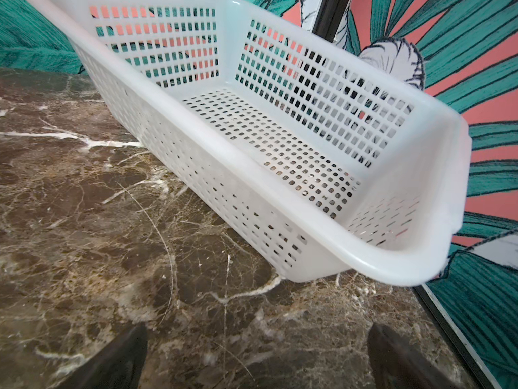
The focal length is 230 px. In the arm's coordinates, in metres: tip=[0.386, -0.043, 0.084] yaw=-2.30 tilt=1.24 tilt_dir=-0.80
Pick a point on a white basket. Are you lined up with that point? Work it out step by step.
White basket: at (326, 158)
Spot straight below the gripper: (234, 371)
Error right in the picture ≈ 0.112 m
Error up in the picture ≈ 0.235 m
Picture right, in the arm's axes = (cos(yaw), sin(yaw)) = (cos(-2.30), sin(-2.30)) = (-0.666, -0.746)
Picture up, in the arm's axes = (-sin(yaw), cos(yaw)) = (0.746, -0.666)
Move = error right * picture right + error up * picture up = 0.112 * (-0.666, -0.746) + 0.235 * (0.746, -0.666) = (0.101, -0.240) m
Target = tip + move = (0.386, -0.043) + (0.101, -0.240) = (0.487, -0.283) m
Length of the move = sqrt(0.101^2 + (-0.240)^2) = 0.260 m
Lined up (within 0.02 m)? 0.260 >= 0.02, so no
